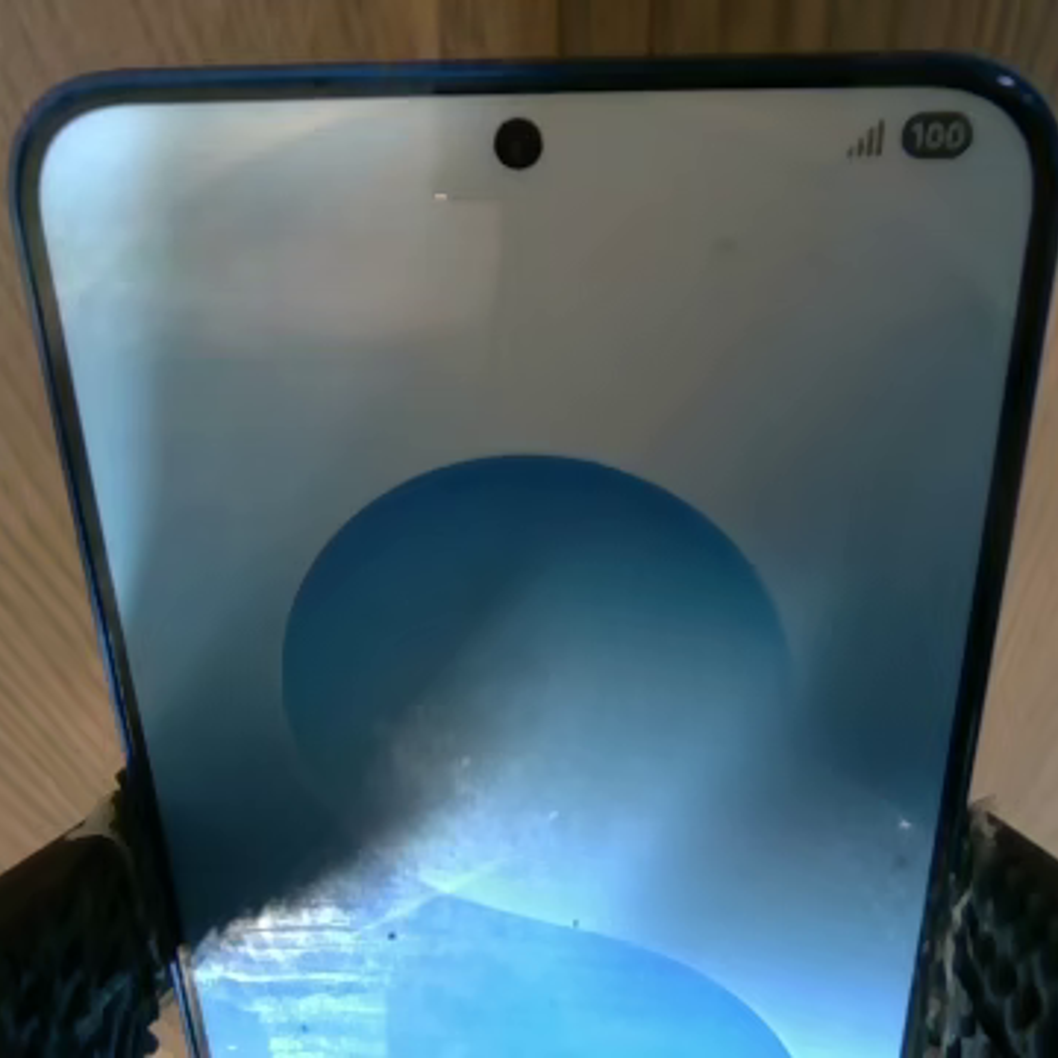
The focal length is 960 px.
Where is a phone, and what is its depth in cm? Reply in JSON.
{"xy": [539, 348], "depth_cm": 7.3}
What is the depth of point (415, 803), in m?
0.089
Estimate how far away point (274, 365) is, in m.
0.074
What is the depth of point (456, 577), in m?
0.081
